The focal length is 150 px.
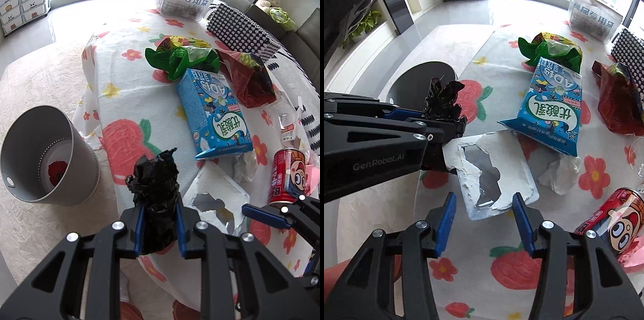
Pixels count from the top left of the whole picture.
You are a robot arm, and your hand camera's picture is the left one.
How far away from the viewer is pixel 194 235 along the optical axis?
0.073m

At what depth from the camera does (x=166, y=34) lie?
0.250 m

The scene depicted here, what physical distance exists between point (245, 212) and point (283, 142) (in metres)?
0.216

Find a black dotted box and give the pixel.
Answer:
(241,32)

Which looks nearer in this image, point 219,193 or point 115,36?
point 219,193

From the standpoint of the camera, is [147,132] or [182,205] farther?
[147,132]

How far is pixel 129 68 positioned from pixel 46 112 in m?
0.246

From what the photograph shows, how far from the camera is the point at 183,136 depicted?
0.185 meters

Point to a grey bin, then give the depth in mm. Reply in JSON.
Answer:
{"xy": [44, 158], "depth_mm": 438}

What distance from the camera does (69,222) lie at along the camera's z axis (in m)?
0.451

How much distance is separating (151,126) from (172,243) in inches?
5.37

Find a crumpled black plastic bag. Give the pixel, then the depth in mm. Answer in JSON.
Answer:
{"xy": [156, 189], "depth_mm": 99}

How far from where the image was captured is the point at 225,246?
6.0 centimetres

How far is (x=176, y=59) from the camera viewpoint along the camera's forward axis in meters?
0.172

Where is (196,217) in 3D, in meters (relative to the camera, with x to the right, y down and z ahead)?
(0.023, 0.036, 0.089)

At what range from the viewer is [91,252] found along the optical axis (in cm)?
6.3

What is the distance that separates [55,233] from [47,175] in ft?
0.722

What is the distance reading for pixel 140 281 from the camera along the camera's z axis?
447 millimetres

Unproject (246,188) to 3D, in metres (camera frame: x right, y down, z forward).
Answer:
(0.123, 0.041, 0.189)

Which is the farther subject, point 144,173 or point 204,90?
point 204,90
